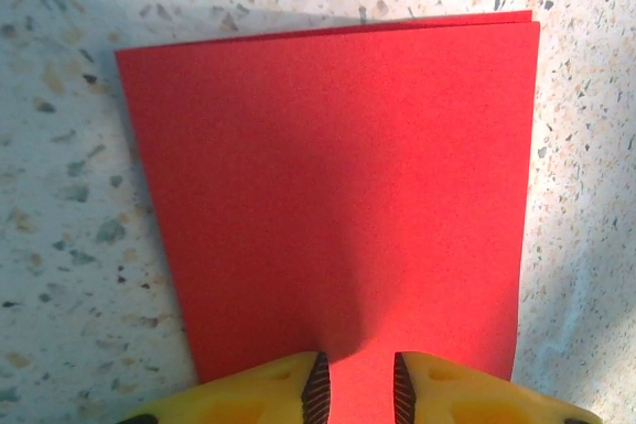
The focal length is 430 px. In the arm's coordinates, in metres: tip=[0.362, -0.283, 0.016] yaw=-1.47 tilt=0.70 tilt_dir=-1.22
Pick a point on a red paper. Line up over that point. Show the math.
Red paper: at (336, 173)
Spot straight below the gripper: (345, 361)
Error right in the picture ~ -0.003 m
Error up in the picture ~ 0.043 m
Picture right, in the arm's axes = (cos(yaw), sin(yaw)) = (cos(-1.47), sin(-1.47)) = (0.101, -0.995)
Picture up, in the arm's axes = (-sin(yaw), cos(yaw)) = (0.995, 0.101)
Move = error right * picture right + error up * picture up = -0.003 * (0.101, -0.995) + 0.043 * (0.995, 0.101) = (0.042, 0.007) m
Goal = tip + move = (0.362, -0.283) + (0.042, 0.007) = (0.404, -0.276) m
Length of the move = sqrt(0.042**2 + 0.007**2) = 0.043 m
Lined up already (within 0.02 m)? 0.043 >= 0.02, so no
